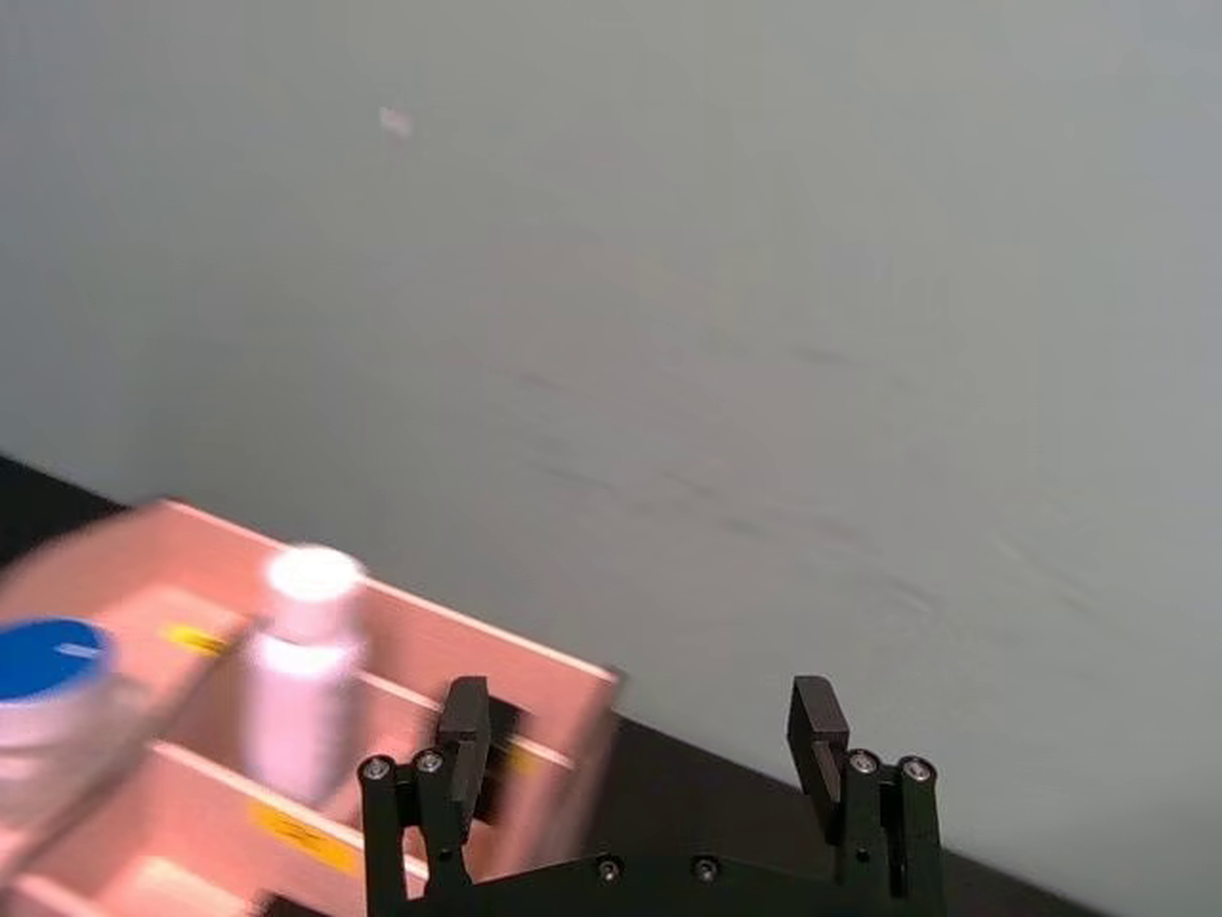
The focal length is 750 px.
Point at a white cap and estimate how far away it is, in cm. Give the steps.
Location: (316, 581)
Opposite edges: (316, 545), (316, 640)
Size in pixels = 640 - 545 = 95 px
Actual size ≈ 3.9 cm
Depth = focal length * actual size / size in pixels = 750 * 3.9 / 95 = 30.8 cm
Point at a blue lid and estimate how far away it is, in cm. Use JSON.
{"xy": [48, 654], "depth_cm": 28.4}
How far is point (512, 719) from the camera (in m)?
0.307
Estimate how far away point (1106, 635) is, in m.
0.444
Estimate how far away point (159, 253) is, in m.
0.581
